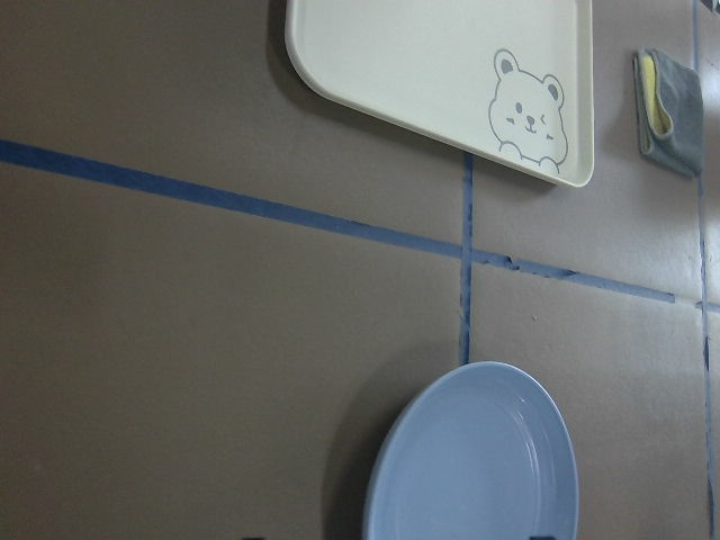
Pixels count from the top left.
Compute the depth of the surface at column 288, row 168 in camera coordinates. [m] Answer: 0.310 meters
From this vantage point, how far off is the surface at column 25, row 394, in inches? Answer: 8.9 inches
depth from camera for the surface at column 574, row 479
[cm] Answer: 40.2 centimeters
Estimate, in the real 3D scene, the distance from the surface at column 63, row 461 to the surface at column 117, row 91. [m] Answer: 0.176 meters
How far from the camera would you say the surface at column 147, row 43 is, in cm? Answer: 26.8 centimeters
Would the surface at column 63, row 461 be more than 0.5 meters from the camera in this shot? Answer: no
